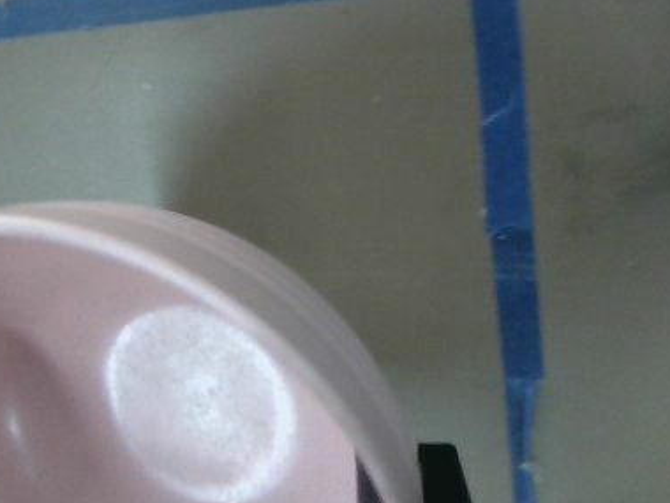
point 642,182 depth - 0.17 meters
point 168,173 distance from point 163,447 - 0.07 meters
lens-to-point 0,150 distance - 0.21 meters
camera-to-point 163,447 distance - 0.19 meters
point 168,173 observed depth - 0.20 meters
